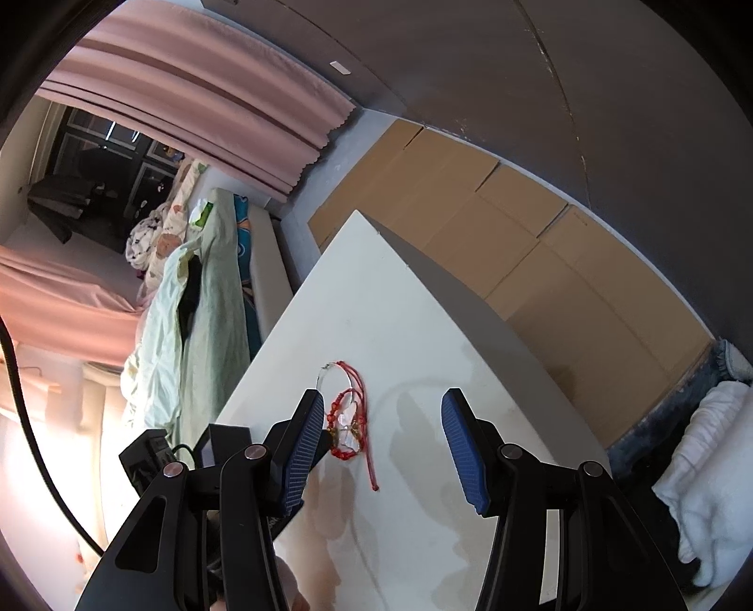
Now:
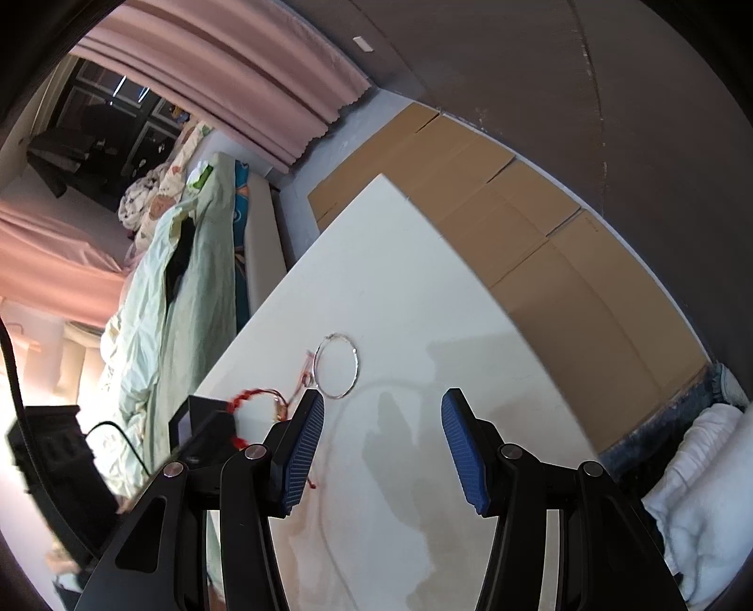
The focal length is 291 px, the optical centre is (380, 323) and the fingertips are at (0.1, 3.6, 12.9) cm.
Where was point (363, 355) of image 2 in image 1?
[366, 377]
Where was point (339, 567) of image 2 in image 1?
[370, 568]
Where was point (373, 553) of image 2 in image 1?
[400, 551]
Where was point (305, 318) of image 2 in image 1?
[308, 346]
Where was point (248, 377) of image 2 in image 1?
[263, 404]
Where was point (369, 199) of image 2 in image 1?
[350, 232]
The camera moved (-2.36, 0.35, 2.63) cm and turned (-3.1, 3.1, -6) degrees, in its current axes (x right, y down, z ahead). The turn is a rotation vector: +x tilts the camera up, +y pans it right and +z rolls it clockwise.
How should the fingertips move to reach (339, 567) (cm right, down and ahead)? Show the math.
Same point in image 1: (370, 568)
Lens distortion: large, but it mostly cancels out here
Without the rotation = (370, 568) rotated by (3.1, -3.1, 6) degrees = (331, 540)
Shift in y = 540 − 567 = -27 px
Pixels from centre = 540 − 323 = 217 px
Depth = (focal length × move down − pixels from centre × move ahead) / shift = (291 × 0.35 − 217 × 2.63) / (-27) = (101.85 − 570.71) / (-27) = -468.86 / (-27) = 17.4 cm
Right of the camera ≈ -3.4 cm
Down from the camera ≈ 20.1 cm
From the fingertips = (right, down, depth) − fingertips = (-3.4, 20.1, 17.4) − (0.1, 3.6, 12.9) = (-3.5, 16.5, 4.5) cm
Between the fingers? no
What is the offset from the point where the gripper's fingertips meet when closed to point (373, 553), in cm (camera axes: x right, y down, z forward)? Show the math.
Same point in image 1: (400, 551)
Lens distortion: too large to triangulate
Depth by eye ≈ 15.8 cm
Right of the camera ≈ -0.5 cm
Down from the camera ≈ 16.3 cm
From the fingertips = (right, down, depth) − fingertips = (-0.5, 16.3, 15.8) − (0.1, 3.6, 12.9) = (-0.6, 12.7, 2.9) cm
Between the fingers? no
